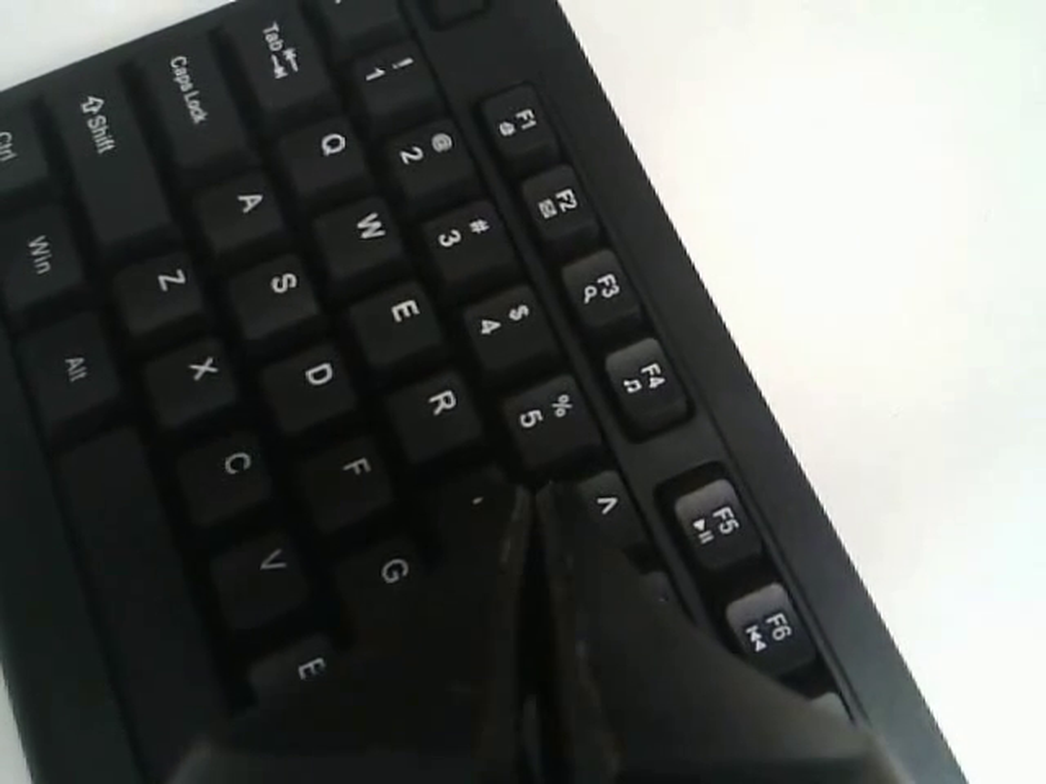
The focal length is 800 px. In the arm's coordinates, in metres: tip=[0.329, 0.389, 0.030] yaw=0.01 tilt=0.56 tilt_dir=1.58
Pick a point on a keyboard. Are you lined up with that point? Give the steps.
Keyboard: pixel (350, 273)
Where the gripper would land: (528, 573)
Error right in the picture ≈ -0.034 m
Error up in the picture ≈ 0.054 m
Picture right, in the arm's axes = (cos(yaw), sin(yaw)) = (cos(0.01), sin(0.01)) = (1.000, 0.010)
Picture up, in the arm's axes = (-sin(yaw), cos(yaw)) = (-0.010, 1.000)
Move = error right · picture right + error up · picture up = -0.034 · (1.000, 0.010) + 0.054 · (-0.010, 1.000) = (-0.035, 0.054) m
Goal = tip + move = (0.329, 0.389) + (-0.035, 0.054) = (0.294, 0.443) m
Distance to move = √((-0.035)² + 0.054²) = 0.064 m
Lined up (within 0.02 m)? 0.064 ≥ 0.02, so no
